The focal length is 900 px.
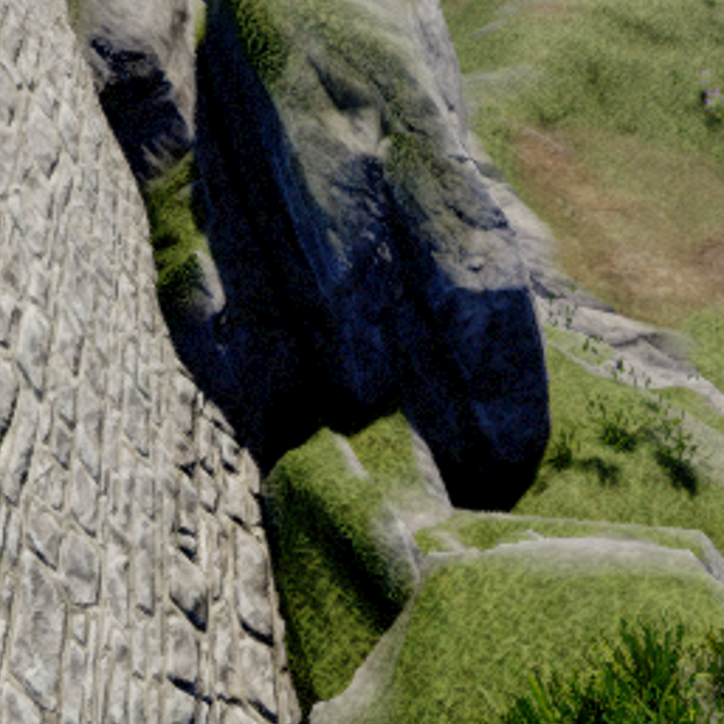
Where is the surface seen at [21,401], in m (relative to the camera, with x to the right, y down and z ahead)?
(-2.37, 0.26, 6.26)

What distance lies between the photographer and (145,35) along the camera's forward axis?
11391mm

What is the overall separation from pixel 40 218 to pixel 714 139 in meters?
23.1

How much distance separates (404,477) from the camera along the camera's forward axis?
10.9 metres

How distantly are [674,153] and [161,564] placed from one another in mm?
21800

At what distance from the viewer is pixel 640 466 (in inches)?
509

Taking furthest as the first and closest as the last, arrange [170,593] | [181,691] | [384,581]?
[384,581] > [170,593] > [181,691]

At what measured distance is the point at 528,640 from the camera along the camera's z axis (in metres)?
7.84

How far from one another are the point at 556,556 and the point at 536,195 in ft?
51.2

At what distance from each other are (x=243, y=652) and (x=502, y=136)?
18.6m

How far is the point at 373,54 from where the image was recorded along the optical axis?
11.6 m

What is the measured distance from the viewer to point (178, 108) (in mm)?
11613

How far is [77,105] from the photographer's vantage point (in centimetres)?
992

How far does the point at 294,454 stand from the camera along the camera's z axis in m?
10.2

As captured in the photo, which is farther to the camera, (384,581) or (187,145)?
(187,145)

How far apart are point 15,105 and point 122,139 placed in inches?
127

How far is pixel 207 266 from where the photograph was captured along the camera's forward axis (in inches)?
423

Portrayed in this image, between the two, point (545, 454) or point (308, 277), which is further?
point (545, 454)

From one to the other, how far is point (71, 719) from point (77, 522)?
55.8 inches

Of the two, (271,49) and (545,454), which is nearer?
(271,49)

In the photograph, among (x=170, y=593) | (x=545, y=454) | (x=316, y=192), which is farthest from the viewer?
(x=545, y=454)

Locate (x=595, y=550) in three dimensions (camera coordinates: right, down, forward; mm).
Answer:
(2382, 1897, 9346)

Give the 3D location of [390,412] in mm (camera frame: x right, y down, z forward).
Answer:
(354, 612, 11499)
